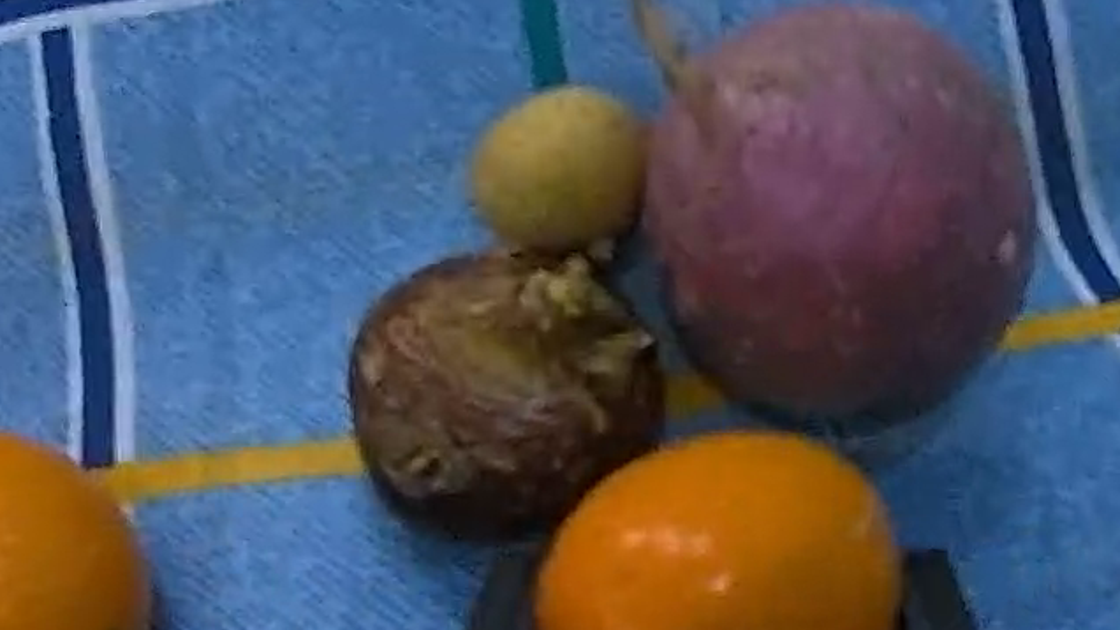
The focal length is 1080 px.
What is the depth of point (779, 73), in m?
0.12
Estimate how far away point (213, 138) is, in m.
0.15
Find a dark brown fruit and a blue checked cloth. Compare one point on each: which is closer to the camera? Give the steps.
Dark brown fruit: pixel (501, 384), depth ~ 12.4 cm
Blue checked cloth: pixel (69, 97), depth ~ 14.5 cm
Depths: 12.4 < 14.5
Answer: dark brown fruit
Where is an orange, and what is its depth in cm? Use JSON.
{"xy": [715, 599], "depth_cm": 9.6}
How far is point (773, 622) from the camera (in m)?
0.10
